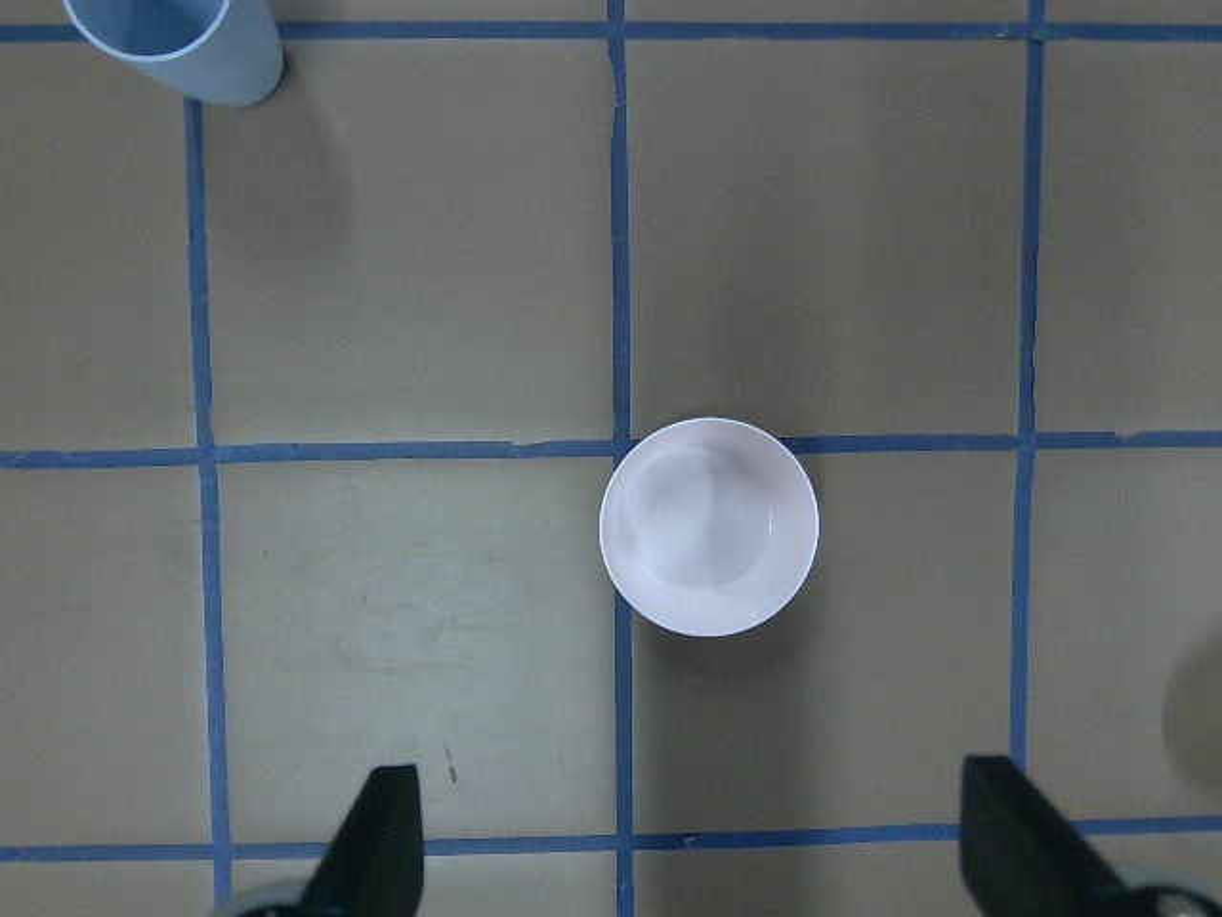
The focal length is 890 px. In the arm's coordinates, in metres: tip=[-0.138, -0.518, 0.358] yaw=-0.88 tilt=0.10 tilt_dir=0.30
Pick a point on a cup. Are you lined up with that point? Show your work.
Cup: pixel (210, 48)
Spot straight below the gripper: (620, 553)
Gap right in the picture ≈ -0.186 m
Gap up in the picture ≈ 0.247 m
Picture right, in the arm's axes = (cos(yaw), sin(yaw)) = (cos(-0.88), sin(-0.88)) = (0.637, -0.771)
Picture up, in the arm's axes = (-sin(yaw), cos(yaw)) = (0.771, 0.637)
Move = gap right · picture right + gap up · picture up = -0.186 · (0.637, -0.771) + 0.247 · (0.771, 0.637) = (0.072, 0.301) m
Goal = tip + move = (-0.138, -0.518) + (0.072, 0.301) = (-0.066, -0.217) m
Length of the move = √(0.072² + 0.301²) = 0.309 m
Lined up (within 0.02 m)? 0.309 ≥ 0.02, so no
